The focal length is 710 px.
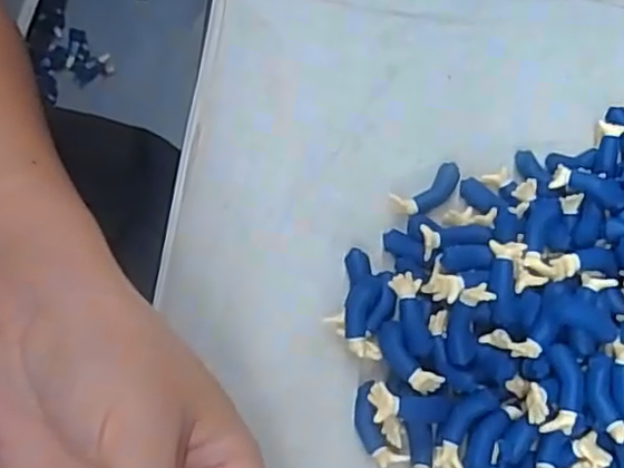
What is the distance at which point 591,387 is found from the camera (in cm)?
22.2

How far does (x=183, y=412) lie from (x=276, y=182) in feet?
0.329

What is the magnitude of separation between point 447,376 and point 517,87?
12.3cm

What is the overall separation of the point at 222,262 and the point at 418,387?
3.41 inches

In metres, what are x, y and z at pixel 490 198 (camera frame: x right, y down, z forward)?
(0.068, -0.013, 0.265)

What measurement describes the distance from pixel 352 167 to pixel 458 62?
6.4cm

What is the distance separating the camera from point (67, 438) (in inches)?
8.09

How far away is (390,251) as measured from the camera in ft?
0.873

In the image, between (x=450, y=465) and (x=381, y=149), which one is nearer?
(x=450, y=465)

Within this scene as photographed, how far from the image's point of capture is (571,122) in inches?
10.78

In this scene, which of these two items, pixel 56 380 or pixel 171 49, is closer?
pixel 56 380

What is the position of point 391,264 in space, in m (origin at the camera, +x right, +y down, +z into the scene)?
(0.030, 0.011, 0.266)

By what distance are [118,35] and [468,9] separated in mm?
920

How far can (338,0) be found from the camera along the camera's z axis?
0.298 metres

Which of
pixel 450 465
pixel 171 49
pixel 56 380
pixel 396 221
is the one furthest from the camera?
pixel 171 49

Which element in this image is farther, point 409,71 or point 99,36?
point 99,36

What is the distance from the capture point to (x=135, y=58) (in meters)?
1.110

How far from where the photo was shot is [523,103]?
280mm

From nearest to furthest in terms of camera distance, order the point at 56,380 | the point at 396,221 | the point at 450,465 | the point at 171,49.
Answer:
the point at 56,380 → the point at 450,465 → the point at 396,221 → the point at 171,49

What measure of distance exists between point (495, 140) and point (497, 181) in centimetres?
2.0

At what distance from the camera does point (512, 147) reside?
275 millimetres

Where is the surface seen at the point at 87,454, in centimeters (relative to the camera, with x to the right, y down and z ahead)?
(-5.8, 5.7, 20.3)

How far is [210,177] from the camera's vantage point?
28.2 cm
